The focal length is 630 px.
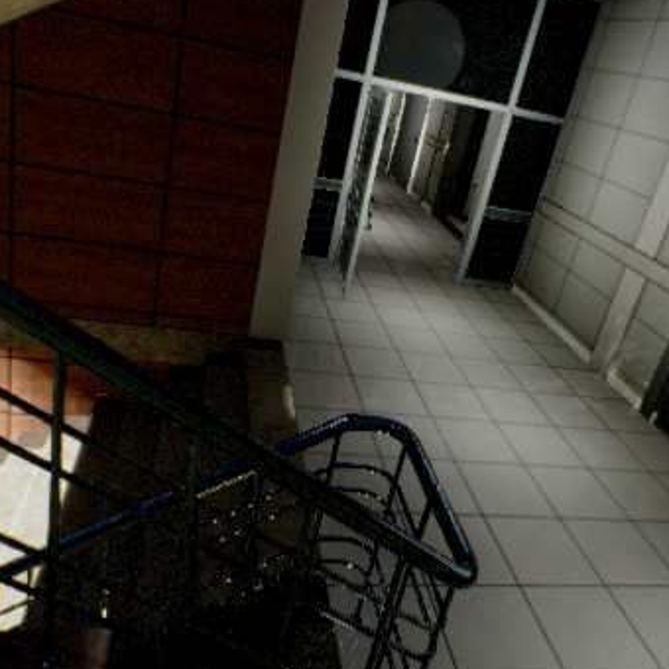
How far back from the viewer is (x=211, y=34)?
13.4 feet

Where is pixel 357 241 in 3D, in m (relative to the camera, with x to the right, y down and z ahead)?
(0.23, -0.91, 5.98)

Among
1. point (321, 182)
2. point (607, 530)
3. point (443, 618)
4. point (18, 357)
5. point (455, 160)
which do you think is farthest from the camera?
point (455, 160)

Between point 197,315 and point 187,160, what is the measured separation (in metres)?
1.21

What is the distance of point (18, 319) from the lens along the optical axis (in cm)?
122

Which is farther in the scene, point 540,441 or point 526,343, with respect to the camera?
point 526,343

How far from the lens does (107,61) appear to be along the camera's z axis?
4.07 m

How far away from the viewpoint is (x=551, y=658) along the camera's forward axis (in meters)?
2.84

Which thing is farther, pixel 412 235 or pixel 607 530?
pixel 412 235

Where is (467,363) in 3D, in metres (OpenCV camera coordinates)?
(1.17, 0.23, 5.45)

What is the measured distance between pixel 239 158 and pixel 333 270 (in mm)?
2620

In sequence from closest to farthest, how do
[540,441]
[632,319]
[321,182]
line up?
1. [540,441]
2. [632,319]
3. [321,182]

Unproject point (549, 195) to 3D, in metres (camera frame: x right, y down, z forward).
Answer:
(2.44, -1.58, 6.93)

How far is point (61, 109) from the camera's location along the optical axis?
4.16 meters

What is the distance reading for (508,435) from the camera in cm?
448

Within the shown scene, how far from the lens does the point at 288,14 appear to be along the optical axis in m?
4.09

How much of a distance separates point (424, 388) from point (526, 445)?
0.88m

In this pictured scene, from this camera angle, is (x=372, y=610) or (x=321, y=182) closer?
(x=372, y=610)

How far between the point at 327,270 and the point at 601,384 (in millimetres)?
3022

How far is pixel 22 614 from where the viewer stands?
11.7ft

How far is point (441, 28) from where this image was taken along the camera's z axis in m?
6.11

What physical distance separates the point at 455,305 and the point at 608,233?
66.6 inches

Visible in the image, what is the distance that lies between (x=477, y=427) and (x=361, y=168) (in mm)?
3108
